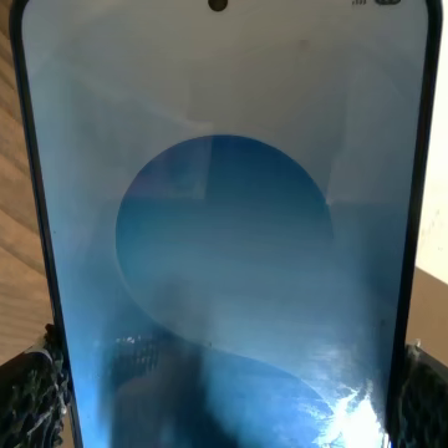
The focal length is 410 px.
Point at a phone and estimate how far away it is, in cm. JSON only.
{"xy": [227, 116], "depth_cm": 7.3}
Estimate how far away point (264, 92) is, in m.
0.072
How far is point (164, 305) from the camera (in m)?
0.086
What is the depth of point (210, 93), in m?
0.072
